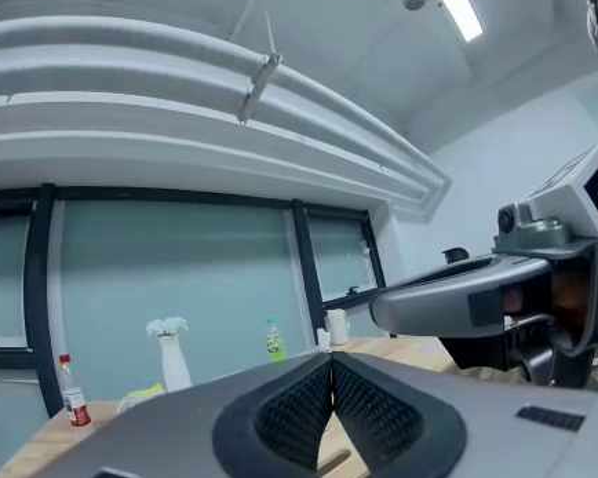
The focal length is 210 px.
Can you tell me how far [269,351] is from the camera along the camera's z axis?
71.0 cm

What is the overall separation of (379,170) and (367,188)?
226 millimetres

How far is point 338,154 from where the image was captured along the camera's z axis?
1.548 meters

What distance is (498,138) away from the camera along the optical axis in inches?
65.73

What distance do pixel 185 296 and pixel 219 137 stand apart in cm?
96.7

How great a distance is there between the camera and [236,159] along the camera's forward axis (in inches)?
47.34

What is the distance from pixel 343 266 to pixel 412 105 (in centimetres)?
263.6

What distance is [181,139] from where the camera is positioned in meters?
1.047

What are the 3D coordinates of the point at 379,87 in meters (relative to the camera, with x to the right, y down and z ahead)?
(0.985, -1.981, 2.214)

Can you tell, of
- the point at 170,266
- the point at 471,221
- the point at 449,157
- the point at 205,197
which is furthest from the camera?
the point at 449,157

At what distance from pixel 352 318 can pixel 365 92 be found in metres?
2.724

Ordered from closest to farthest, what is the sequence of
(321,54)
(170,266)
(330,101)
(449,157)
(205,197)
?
(330,101), (170,266), (205,197), (321,54), (449,157)

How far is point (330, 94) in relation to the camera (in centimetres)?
98.7

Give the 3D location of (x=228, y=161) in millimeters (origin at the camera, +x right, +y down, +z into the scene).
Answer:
(-420, -450, 1167)

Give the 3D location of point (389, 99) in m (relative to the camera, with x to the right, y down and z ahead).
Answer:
(1.197, -1.955, 2.401)

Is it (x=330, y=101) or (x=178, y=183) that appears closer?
(x=330, y=101)

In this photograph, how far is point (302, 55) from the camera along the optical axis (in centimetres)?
179.7

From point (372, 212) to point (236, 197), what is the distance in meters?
1.420

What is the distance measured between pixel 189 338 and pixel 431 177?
9.099 feet

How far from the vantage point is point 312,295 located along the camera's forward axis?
1.504 meters

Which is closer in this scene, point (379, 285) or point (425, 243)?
point (379, 285)

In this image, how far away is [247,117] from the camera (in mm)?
1042

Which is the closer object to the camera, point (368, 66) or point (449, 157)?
point (368, 66)
